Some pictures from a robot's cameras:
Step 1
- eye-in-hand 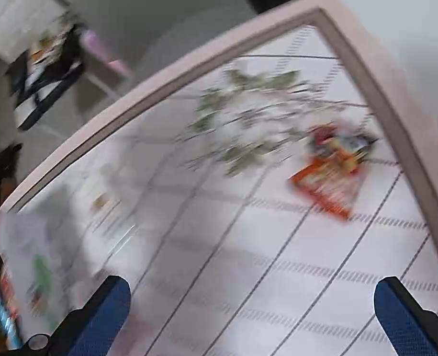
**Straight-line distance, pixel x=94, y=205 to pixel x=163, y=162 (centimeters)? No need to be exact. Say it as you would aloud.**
Thirteen centimetres

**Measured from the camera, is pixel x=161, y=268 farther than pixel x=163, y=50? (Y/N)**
N

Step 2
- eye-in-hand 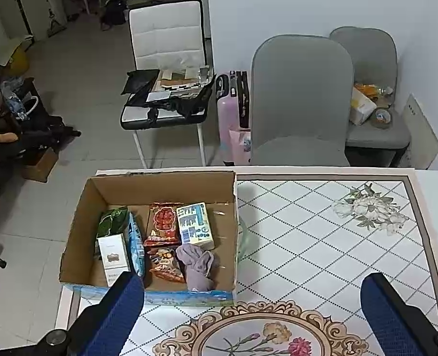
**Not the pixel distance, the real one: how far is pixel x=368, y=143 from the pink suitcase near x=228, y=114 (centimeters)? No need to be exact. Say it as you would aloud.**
Sixty-nine centimetres

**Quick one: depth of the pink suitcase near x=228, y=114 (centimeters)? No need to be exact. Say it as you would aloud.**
One hundred forty-six centimetres

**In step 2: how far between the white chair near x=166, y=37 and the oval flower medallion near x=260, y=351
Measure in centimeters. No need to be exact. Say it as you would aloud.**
One hundred sixty-three centimetres

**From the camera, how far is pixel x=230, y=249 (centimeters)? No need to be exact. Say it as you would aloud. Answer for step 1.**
Thirty-three centimetres

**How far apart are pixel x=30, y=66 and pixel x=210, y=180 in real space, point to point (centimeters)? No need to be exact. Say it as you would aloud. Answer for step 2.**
Four hundred ten centimetres

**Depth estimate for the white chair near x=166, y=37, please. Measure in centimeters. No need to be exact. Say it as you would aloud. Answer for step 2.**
One hundred fifty-eight centimetres

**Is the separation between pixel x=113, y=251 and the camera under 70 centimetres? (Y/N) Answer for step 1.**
Y

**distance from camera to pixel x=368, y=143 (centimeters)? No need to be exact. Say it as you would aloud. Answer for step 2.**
One hundred twenty-five centimetres

